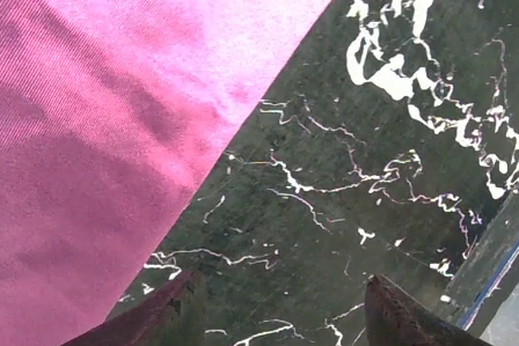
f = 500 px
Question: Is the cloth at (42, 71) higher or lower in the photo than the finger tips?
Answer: In the photo, the cloth at (42, 71) appears higher than the finger tips.

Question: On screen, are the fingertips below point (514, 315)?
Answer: No.

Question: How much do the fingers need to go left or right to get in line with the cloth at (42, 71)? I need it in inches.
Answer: Maybe 2.6in left.

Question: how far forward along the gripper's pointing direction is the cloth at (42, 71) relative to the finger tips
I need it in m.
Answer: 0.036m.

